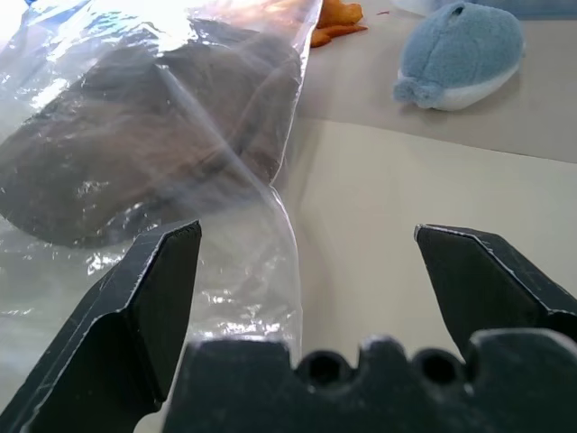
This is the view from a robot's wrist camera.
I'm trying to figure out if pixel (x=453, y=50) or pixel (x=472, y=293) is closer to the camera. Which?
pixel (x=472, y=293)
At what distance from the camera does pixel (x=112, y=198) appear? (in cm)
18.6
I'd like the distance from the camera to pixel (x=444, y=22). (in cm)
22.6
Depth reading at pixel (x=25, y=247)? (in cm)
18.2
